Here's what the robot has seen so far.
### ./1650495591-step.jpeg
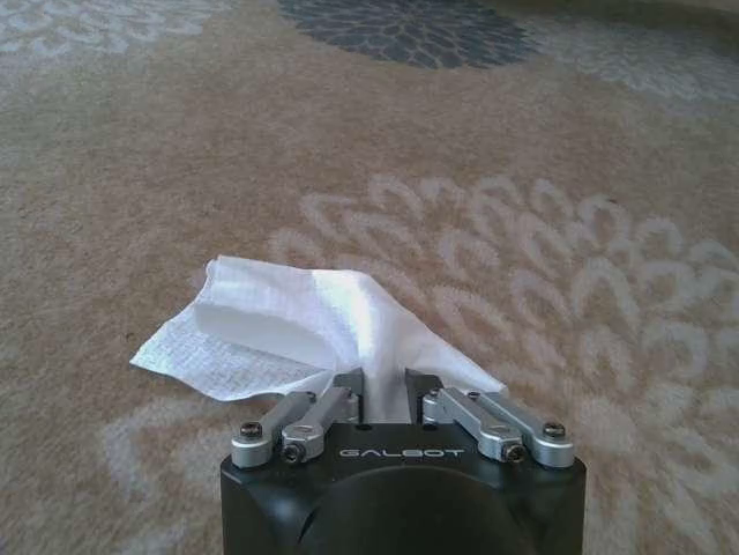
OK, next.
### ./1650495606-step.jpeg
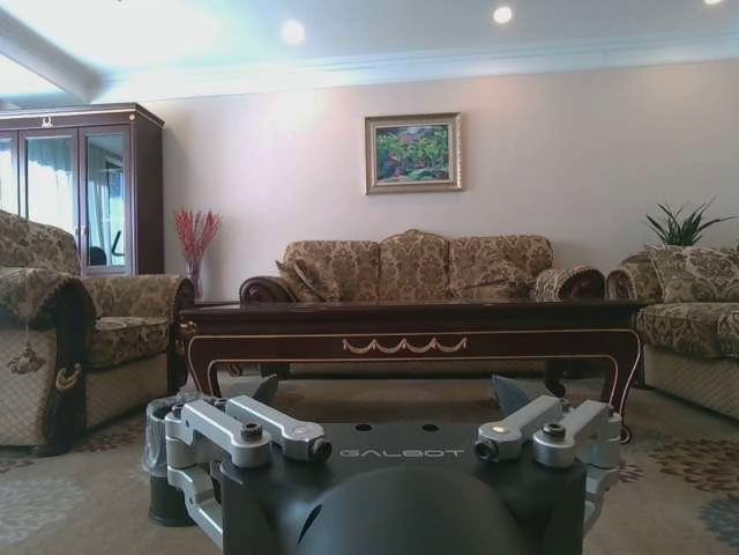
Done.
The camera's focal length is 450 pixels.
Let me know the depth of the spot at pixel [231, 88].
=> roughly 392.0 centimetres
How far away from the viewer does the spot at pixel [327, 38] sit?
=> roughly 355.2 centimetres
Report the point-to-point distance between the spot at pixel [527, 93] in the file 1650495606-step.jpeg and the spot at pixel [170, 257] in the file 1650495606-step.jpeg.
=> roughly 333.5 centimetres
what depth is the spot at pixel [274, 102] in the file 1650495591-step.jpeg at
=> roughly 41.8 centimetres
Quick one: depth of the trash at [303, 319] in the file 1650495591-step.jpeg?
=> roughly 22.2 centimetres
